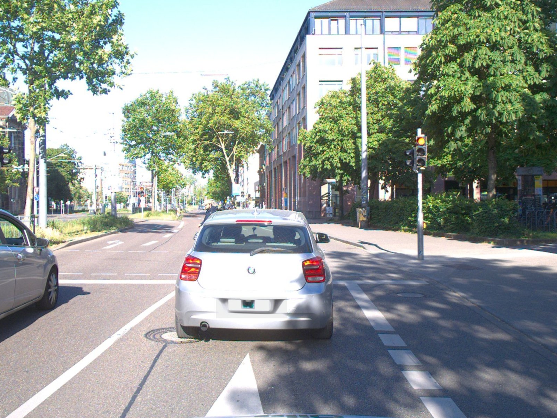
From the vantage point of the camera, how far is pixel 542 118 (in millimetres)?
20620

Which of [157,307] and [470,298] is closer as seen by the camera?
[157,307]

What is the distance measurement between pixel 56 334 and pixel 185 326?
1.67m

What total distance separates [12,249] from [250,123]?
242 ft

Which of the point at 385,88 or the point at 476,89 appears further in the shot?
the point at 385,88

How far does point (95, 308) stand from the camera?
795 cm

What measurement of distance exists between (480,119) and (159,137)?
4462 cm

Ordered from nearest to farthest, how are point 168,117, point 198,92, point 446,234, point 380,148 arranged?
1. point 446,234
2. point 380,148
3. point 168,117
4. point 198,92

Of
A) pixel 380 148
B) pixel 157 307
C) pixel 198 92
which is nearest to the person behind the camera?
pixel 157 307

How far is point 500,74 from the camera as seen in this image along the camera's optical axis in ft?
67.7

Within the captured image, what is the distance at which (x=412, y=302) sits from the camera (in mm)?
8873

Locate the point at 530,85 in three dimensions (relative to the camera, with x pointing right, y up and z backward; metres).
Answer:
(10.64, 4.96, -23.90)

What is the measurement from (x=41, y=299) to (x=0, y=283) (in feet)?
4.82

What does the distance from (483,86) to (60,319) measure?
59.0ft

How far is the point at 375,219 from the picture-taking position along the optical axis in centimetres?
3424

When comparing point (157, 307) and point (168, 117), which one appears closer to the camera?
point (157, 307)

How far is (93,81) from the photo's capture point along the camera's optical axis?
64.2 ft

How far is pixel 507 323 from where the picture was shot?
732cm

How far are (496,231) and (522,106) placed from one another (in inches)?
169

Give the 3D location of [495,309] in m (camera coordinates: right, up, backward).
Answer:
(3.14, -1.38, -8.20)

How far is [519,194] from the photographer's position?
26.4 m

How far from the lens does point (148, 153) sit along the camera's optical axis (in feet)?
201

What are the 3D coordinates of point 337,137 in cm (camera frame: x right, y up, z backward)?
(384, 441, -3663)
